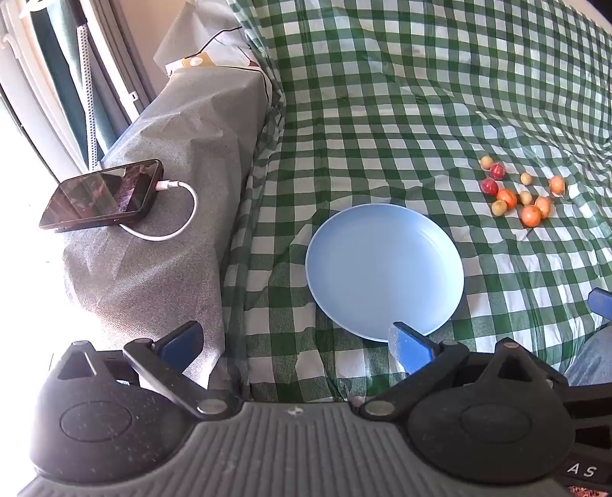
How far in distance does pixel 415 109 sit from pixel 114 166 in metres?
0.589

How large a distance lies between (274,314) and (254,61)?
48.6 centimetres

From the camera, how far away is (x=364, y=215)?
0.382m

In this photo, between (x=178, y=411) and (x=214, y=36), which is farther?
(x=214, y=36)

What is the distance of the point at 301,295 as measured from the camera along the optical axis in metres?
0.338

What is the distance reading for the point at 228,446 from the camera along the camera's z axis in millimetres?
46

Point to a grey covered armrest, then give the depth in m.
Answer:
(147, 274), 0.217 m

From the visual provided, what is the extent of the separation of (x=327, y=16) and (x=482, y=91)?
418 mm

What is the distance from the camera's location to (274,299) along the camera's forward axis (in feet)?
1.090

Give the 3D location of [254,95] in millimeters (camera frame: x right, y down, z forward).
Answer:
(-76, -274, 430)

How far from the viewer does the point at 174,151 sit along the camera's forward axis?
0.294m

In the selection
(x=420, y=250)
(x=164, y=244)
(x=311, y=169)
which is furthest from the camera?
(x=311, y=169)

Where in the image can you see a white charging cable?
(196, 204)

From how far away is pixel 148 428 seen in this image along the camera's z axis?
0.047 meters

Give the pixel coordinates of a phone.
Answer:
[101, 195]

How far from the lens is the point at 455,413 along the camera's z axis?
52mm

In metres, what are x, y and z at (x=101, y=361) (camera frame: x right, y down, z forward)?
(-0.063, 0.034, 0.071)

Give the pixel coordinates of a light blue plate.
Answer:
[384, 269]

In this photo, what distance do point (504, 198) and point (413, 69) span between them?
37.2cm

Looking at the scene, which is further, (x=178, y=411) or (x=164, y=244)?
(x=164, y=244)

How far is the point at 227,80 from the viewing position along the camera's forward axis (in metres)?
0.406
